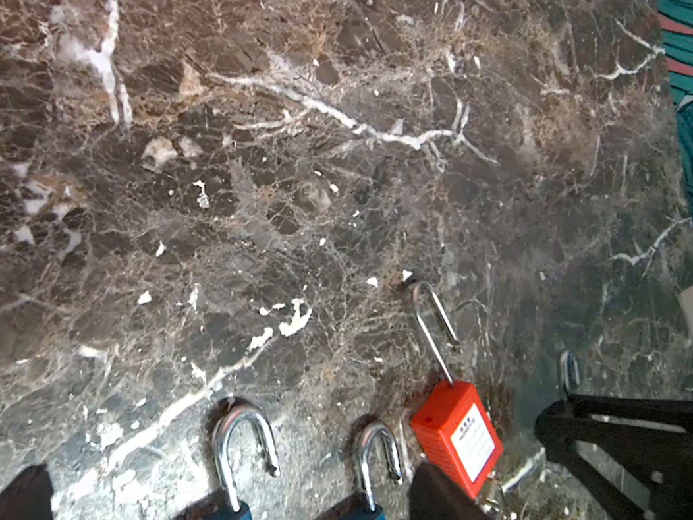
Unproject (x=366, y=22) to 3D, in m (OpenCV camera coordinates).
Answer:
(0.010, -0.133, 0.270)

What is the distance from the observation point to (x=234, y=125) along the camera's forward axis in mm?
204

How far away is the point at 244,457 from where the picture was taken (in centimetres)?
20.1

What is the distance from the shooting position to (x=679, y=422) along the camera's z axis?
306 mm

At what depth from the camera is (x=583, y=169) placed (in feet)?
1.461

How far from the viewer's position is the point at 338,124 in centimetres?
25.1

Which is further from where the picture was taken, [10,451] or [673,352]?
[673,352]

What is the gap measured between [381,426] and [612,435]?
0.132 m

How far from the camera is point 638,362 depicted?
48.9 centimetres

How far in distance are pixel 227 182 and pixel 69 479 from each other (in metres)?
0.131

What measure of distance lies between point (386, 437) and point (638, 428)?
135mm

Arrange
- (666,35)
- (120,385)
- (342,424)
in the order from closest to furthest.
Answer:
(120,385)
(342,424)
(666,35)

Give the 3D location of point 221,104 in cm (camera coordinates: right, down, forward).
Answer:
(-6.0, -6.9, 19.9)

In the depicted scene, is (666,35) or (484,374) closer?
(484,374)

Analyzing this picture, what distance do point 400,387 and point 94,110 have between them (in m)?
0.213

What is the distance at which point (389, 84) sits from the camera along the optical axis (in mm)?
281

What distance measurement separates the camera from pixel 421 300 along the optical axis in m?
0.291

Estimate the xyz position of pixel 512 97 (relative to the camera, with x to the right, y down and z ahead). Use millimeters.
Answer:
(118, -116, 375)

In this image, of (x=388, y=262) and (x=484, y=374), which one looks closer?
(x=388, y=262)

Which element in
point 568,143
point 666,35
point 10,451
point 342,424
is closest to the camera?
point 10,451

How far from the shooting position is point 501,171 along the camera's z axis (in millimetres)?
359

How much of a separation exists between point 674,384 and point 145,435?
1.752ft

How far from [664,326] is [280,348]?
1.486ft
